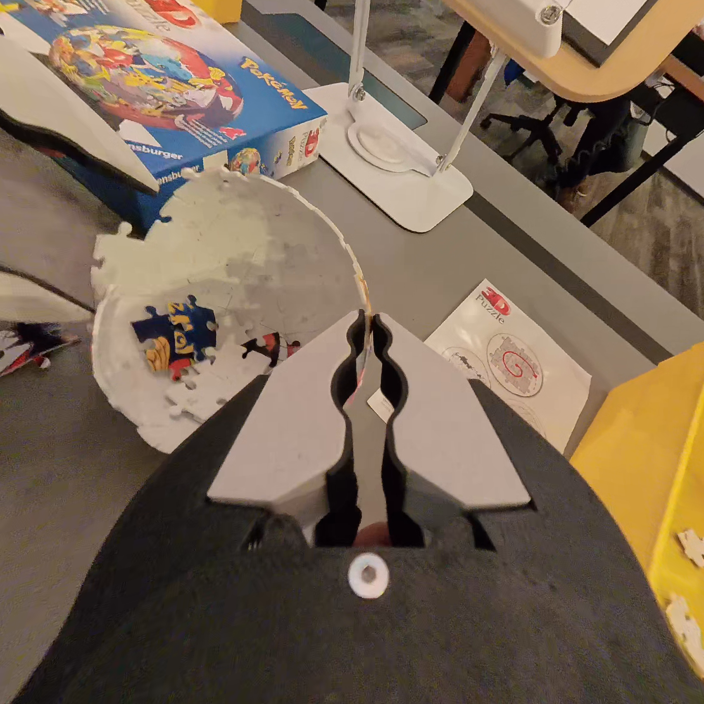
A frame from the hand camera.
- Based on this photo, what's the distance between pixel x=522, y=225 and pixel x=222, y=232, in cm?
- 40.3 centimeters
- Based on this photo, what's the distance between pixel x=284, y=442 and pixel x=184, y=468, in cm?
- 2.0 centimeters
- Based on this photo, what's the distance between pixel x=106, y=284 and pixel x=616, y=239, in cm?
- 289.7 centimeters
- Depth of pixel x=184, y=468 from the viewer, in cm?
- 7.1 centimeters
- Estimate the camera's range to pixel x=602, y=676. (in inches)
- 1.6 inches
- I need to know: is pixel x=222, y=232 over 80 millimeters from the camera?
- Yes
